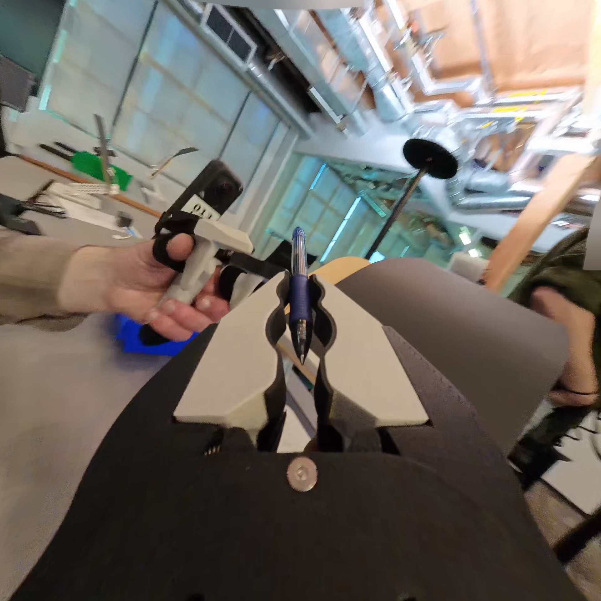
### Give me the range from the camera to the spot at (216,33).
324.8 cm

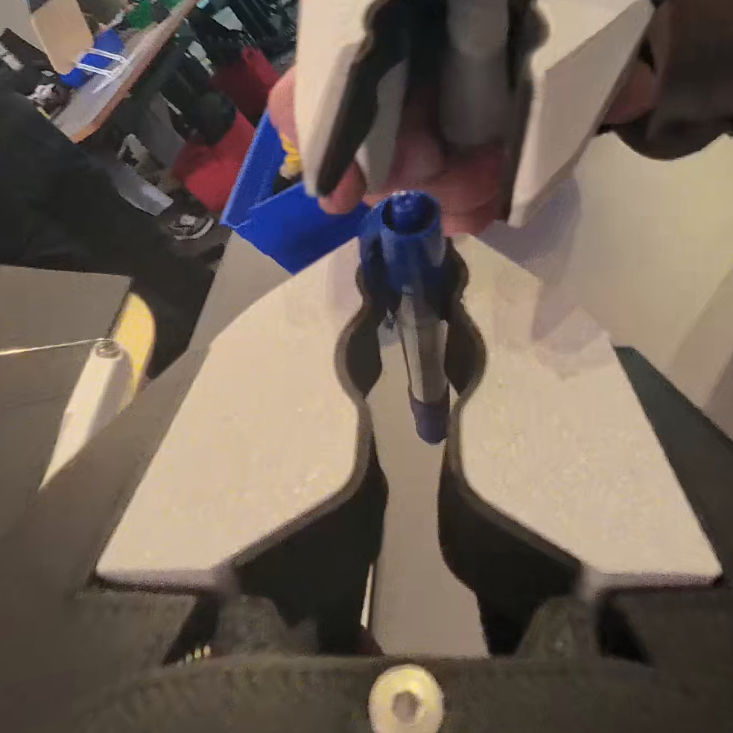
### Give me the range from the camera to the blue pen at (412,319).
11.9 cm

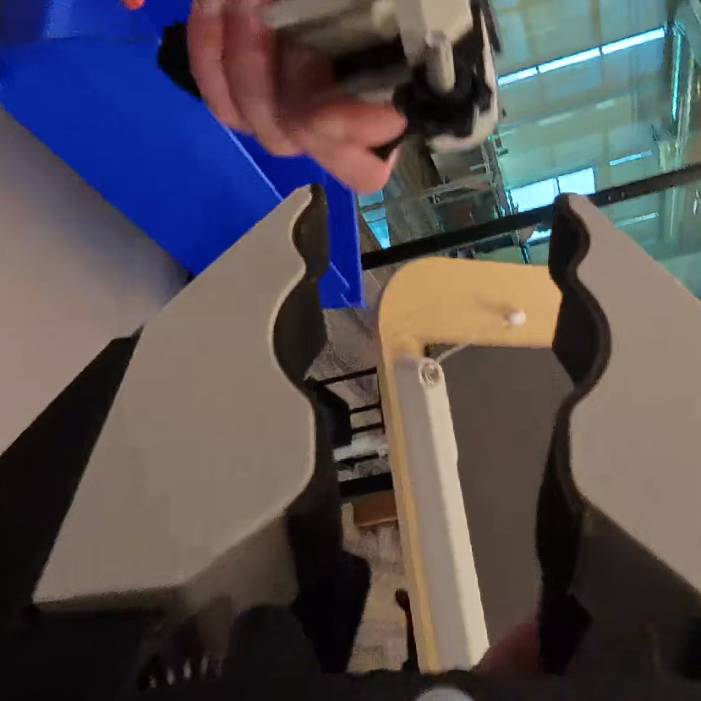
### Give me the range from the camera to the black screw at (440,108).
16.2 cm

